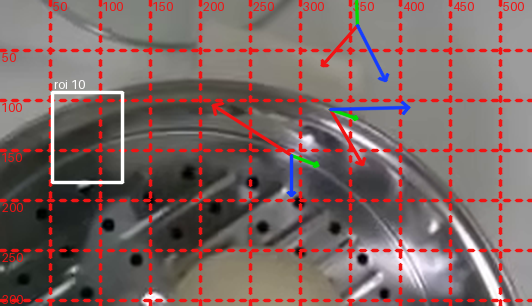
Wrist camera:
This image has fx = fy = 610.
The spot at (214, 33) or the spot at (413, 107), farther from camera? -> The spot at (413, 107).
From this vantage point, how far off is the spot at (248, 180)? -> 32.7 cm.
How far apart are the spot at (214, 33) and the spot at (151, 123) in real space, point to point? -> 5.1 cm.
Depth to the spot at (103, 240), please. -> 30.1 cm.
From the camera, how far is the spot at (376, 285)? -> 33.0 cm.
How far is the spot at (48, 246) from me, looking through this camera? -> 29.4 cm.
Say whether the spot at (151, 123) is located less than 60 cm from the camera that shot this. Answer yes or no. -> Yes.
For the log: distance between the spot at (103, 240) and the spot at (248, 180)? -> 8.3 cm.
